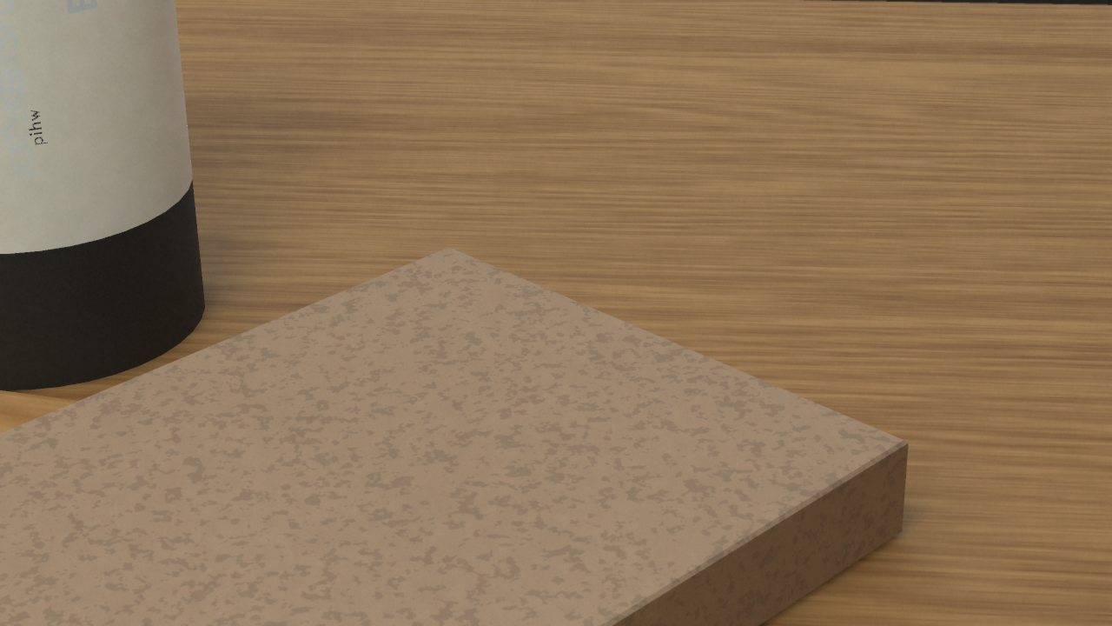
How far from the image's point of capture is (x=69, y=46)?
0.508 m

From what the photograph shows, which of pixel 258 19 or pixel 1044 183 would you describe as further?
pixel 258 19

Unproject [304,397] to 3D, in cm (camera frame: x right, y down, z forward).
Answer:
(-6.0, 2.0, 48.5)

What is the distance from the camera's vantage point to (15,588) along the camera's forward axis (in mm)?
415

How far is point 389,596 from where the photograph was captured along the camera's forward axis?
410mm

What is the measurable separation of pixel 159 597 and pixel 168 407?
7.9cm

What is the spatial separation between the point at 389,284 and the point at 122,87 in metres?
0.085

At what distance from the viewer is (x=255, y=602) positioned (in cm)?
40.9

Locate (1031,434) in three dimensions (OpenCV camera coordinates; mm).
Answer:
(120, 31, 516)

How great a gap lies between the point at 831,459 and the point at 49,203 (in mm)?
211

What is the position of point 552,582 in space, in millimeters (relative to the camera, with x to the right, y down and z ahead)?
(-1, 55, 414)

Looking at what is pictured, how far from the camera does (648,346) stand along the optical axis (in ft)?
1.661

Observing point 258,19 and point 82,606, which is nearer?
point 82,606

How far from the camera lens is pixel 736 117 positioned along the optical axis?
28.18 inches

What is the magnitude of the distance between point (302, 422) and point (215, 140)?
0.251m

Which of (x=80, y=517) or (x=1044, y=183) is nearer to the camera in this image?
(x=80, y=517)

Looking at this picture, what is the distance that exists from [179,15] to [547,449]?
1.383 ft

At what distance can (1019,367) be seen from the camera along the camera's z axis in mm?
548

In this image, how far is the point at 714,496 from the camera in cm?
44.3

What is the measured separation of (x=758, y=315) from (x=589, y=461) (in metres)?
0.135

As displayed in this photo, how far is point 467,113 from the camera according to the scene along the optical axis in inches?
28.46

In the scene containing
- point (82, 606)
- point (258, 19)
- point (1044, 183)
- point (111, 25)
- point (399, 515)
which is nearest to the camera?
point (82, 606)

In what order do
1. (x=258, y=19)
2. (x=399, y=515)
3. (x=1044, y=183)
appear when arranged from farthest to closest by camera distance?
(x=258, y=19)
(x=1044, y=183)
(x=399, y=515)
